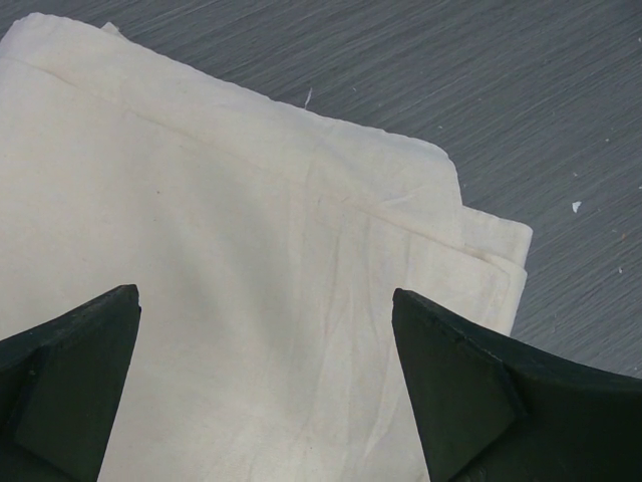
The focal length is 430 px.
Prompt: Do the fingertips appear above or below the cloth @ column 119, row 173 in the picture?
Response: The fingertips appear below the cloth @ column 119, row 173 in the picture.

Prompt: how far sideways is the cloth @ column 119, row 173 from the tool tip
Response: 8.7 cm left, roughly.

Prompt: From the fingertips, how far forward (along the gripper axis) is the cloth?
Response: Roughly 11.3 cm ahead of the tips.

